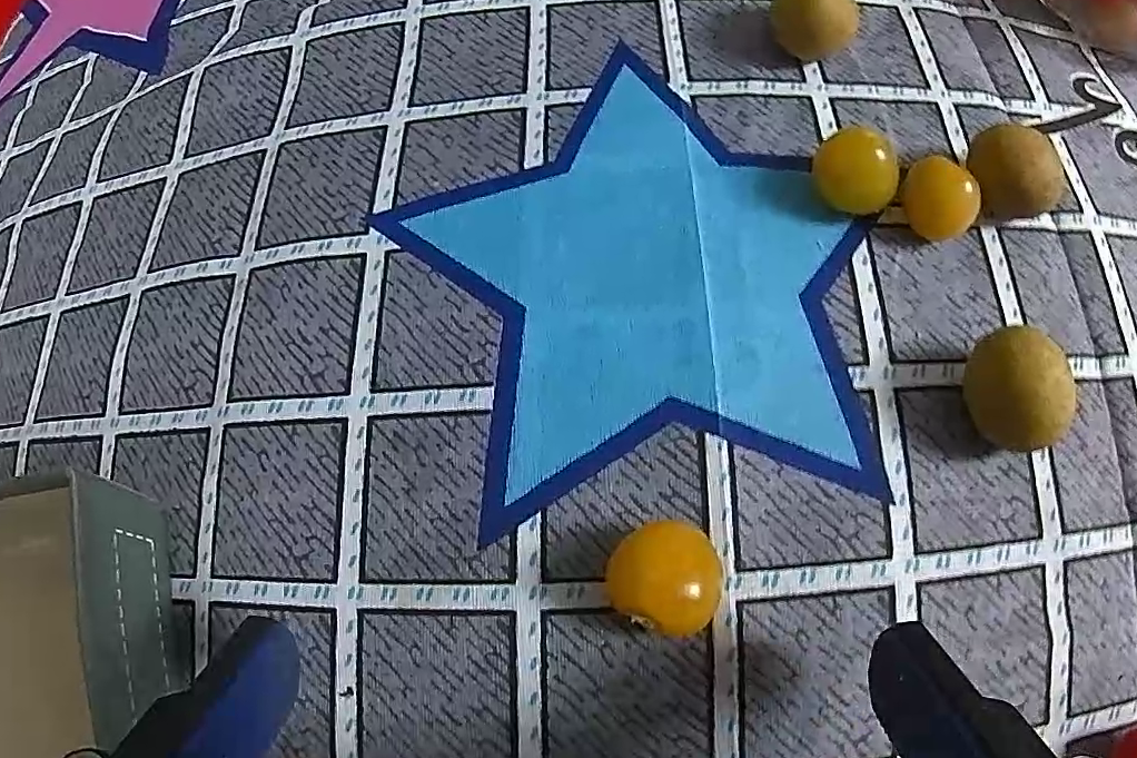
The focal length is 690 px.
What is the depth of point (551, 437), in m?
0.15
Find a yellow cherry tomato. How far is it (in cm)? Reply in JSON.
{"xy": [665, 579], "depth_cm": 11.9}
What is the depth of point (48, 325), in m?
0.17
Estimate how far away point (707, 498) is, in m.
0.14
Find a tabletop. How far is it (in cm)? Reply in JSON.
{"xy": [441, 735], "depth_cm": 12.9}
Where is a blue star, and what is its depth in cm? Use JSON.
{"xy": [663, 301], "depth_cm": 15.3}
